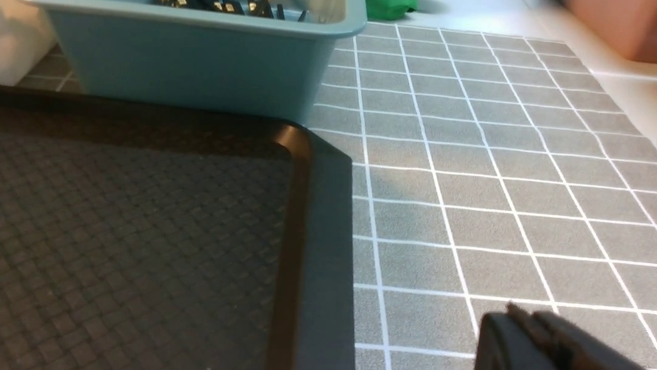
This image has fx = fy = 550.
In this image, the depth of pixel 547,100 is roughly 58.4 cm.
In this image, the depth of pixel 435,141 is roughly 48.1 cm.
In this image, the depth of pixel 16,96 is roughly 43.4 cm.
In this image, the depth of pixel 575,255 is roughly 37.9 cm.
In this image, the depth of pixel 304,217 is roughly 31.5 cm.
